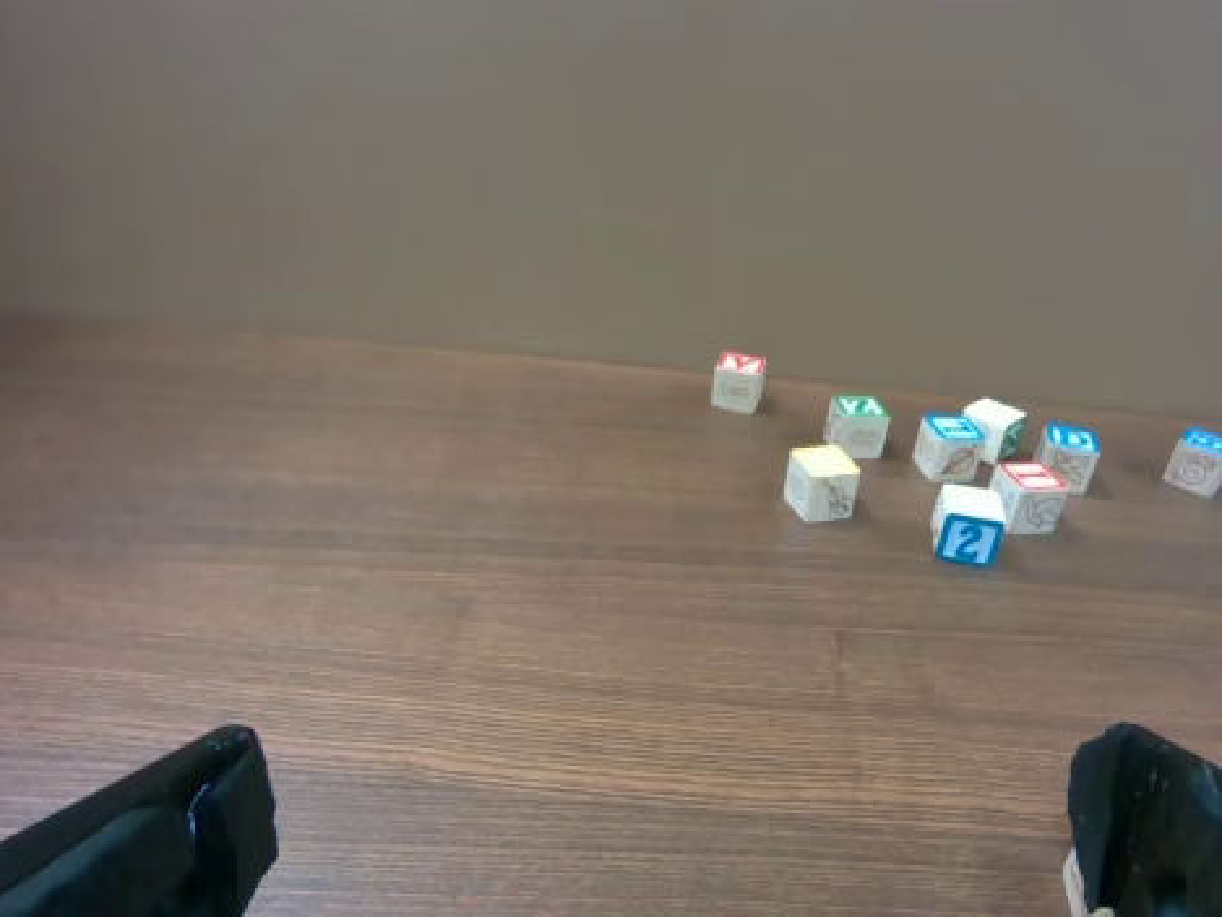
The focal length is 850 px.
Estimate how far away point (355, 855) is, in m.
0.26
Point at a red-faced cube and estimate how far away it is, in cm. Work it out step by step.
Pixel: (1030, 485)
Edges: (1029, 465), (1029, 532)
Size in the image = 532 - 465 = 67 px
Physical size ≈ 3.8 cm
Depth = focal length × physical size / size in the image = 850 × 3.8 / 67 = 48.2 cm
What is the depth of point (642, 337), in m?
0.62
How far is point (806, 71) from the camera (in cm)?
52.6
